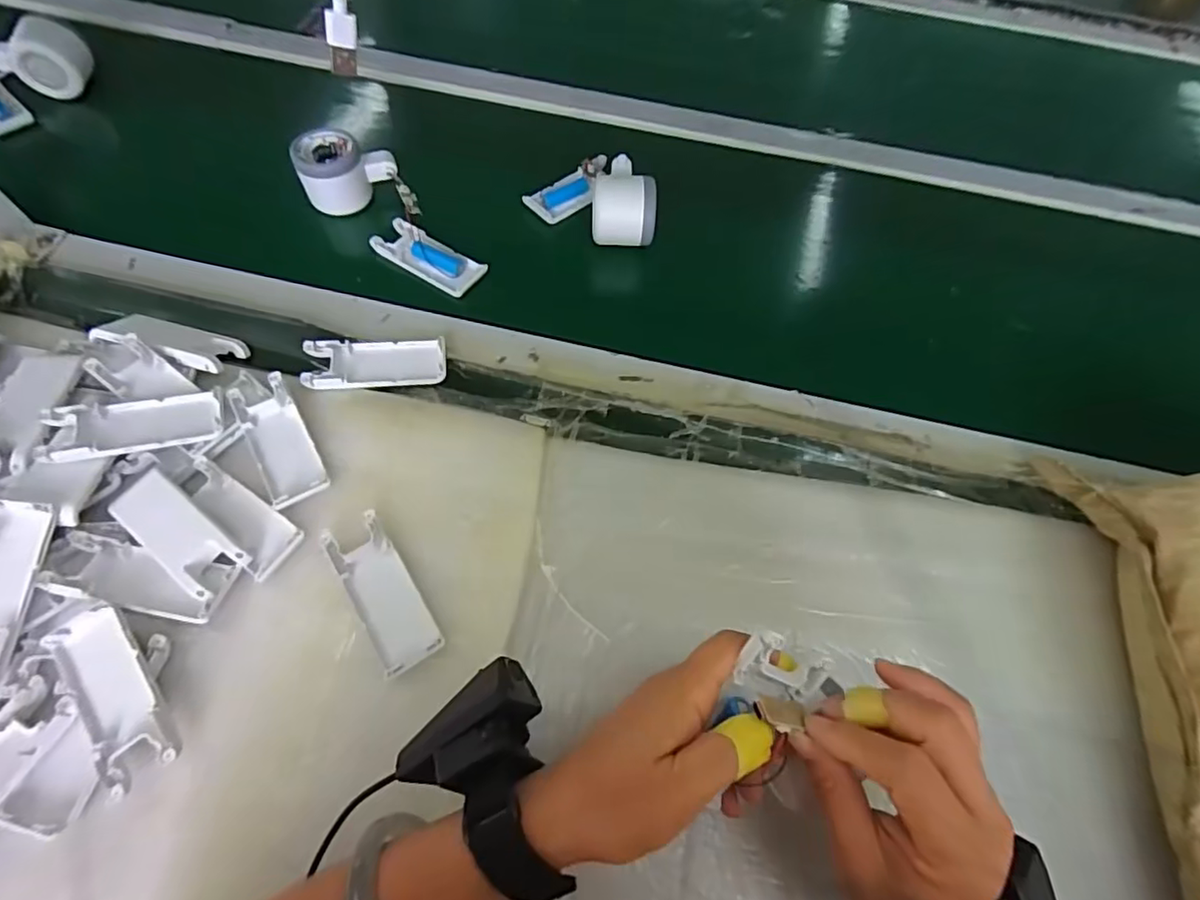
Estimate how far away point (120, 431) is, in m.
0.387
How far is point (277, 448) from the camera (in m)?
0.403
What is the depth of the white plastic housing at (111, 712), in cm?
32.5
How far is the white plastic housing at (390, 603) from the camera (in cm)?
36.2
